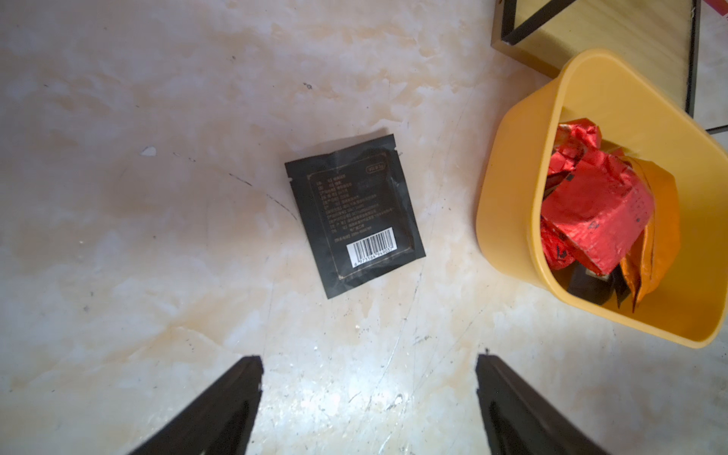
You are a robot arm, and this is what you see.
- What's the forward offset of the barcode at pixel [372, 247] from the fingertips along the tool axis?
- 9.2 cm
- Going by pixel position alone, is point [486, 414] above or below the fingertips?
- below
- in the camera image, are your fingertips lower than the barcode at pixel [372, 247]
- yes
